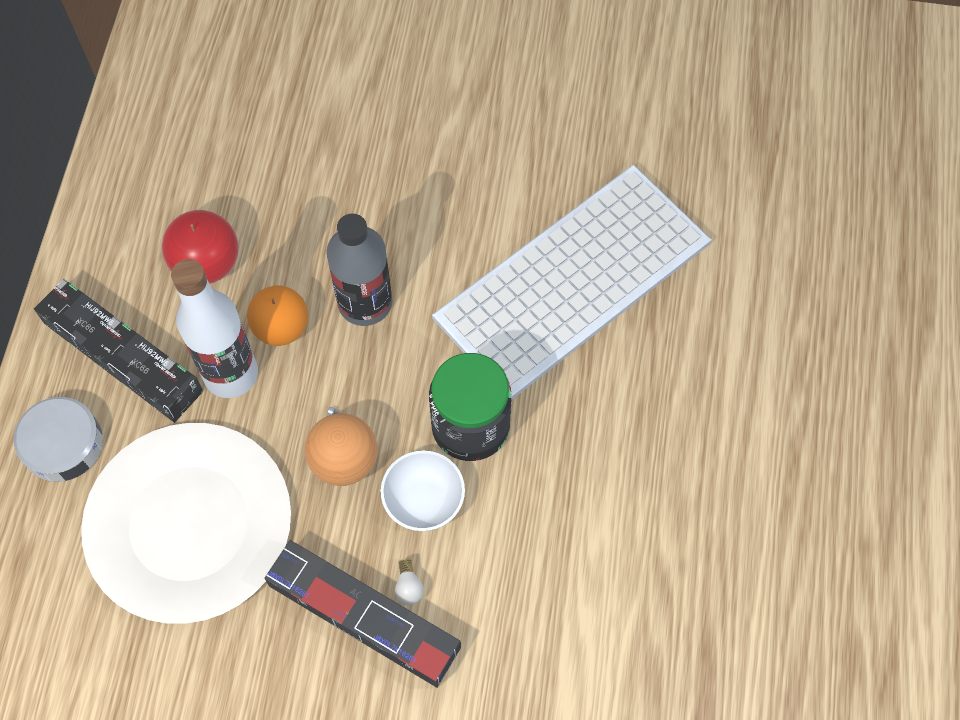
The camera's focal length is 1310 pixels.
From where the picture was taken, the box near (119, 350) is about 5 ft away.
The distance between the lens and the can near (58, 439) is 4 ft.
